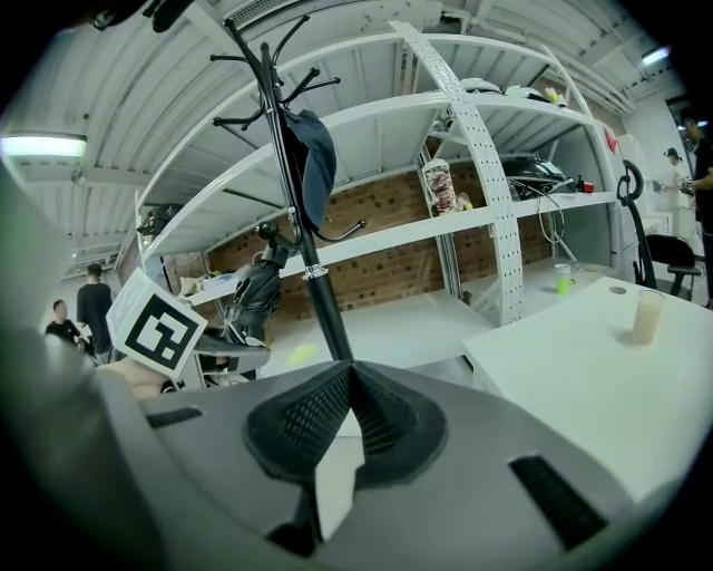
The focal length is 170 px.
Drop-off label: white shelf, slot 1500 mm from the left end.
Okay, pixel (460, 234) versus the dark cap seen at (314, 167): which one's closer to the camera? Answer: The dark cap seen at (314, 167).
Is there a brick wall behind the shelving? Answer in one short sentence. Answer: Yes, there is a brick wall behind the shelving.
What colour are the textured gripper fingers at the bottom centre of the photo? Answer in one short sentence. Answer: The gripper fingers are black.
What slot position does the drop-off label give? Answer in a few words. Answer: 1500 mm
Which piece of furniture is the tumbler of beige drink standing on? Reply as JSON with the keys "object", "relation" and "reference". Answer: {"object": "tumbler of beige drink", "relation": "on", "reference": "white table"}
